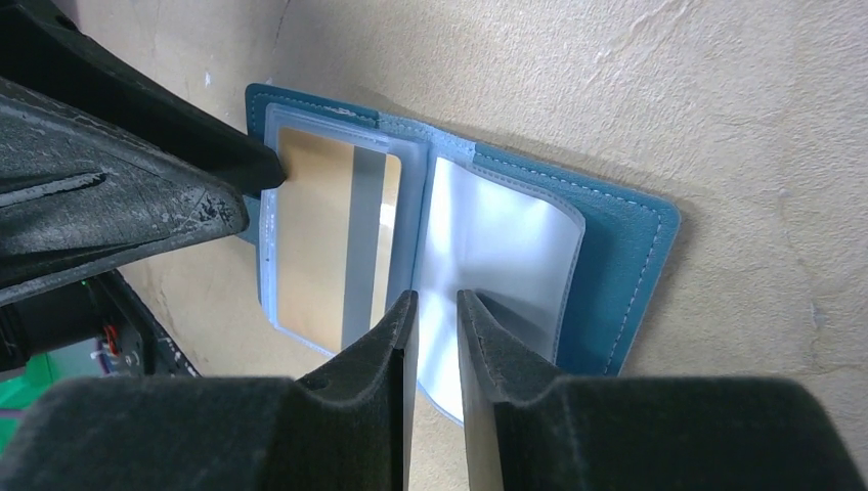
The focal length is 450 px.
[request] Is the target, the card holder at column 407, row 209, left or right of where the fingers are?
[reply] left
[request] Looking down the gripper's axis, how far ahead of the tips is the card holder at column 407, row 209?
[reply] 2.4 cm
